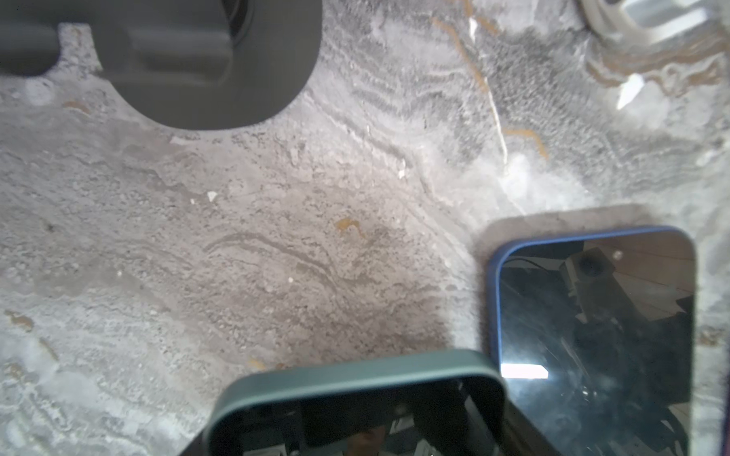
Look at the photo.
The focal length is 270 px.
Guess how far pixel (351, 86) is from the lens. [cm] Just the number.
10.1
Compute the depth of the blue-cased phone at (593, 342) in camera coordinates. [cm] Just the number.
9.9
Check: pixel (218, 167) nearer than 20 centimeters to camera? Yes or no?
yes
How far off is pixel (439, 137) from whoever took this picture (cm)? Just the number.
10.2
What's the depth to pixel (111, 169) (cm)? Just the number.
10.2
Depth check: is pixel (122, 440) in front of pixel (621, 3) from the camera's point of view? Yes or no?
no
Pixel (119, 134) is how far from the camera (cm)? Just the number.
10.1
